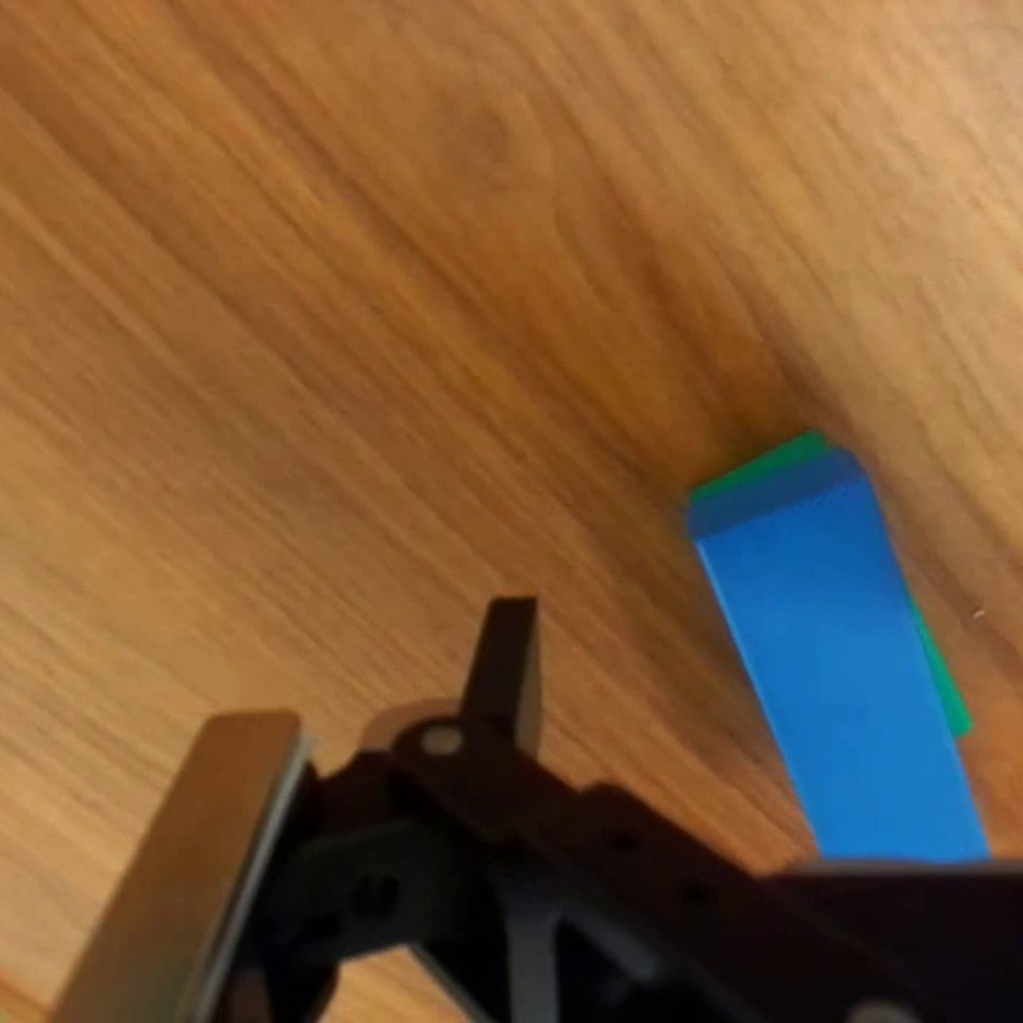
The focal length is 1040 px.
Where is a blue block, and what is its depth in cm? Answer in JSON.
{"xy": [793, 542], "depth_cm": 16.2}
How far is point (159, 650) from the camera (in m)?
0.21
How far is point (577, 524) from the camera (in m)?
0.21
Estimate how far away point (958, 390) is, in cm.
20.5
